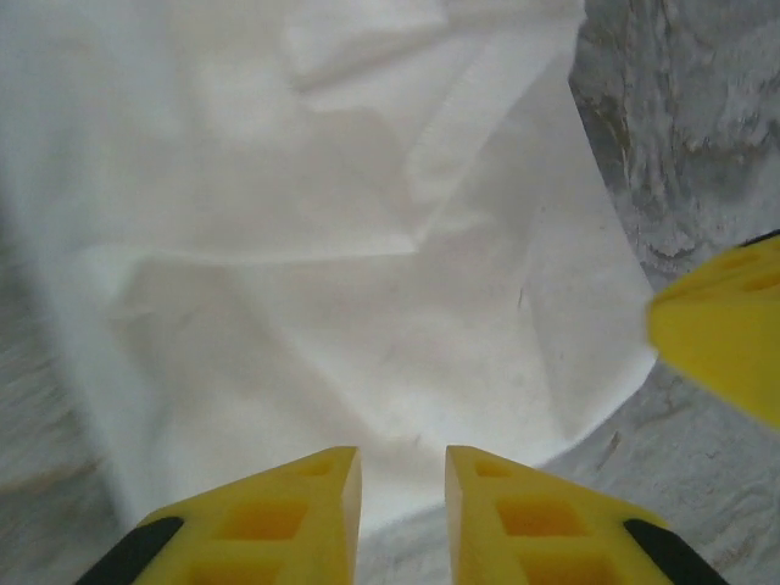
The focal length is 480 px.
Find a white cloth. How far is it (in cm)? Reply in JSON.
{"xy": [234, 145], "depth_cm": 16.1}
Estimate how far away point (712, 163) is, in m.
0.29
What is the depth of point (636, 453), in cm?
25.6
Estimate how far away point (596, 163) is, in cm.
24.7
